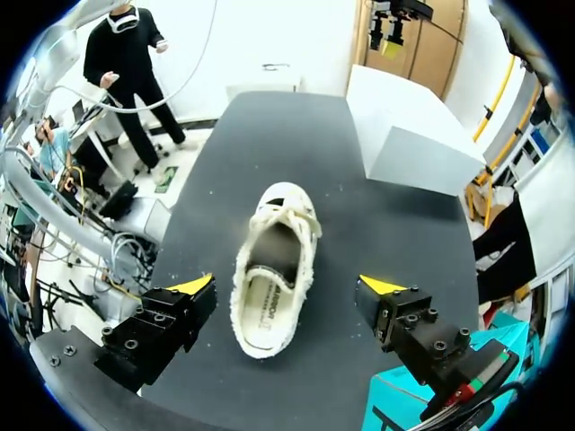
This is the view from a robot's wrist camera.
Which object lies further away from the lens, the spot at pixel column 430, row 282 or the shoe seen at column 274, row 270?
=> The spot at pixel column 430, row 282.
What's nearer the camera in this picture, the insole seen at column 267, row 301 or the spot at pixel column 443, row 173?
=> The insole seen at column 267, row 301.
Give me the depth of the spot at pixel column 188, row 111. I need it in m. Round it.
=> 1.51 meters.
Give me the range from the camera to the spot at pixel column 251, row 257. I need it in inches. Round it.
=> 8 inches.
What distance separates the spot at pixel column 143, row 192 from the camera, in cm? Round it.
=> 128 centimeters.
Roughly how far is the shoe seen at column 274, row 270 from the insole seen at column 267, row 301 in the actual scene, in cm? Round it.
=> 7 centimeters.
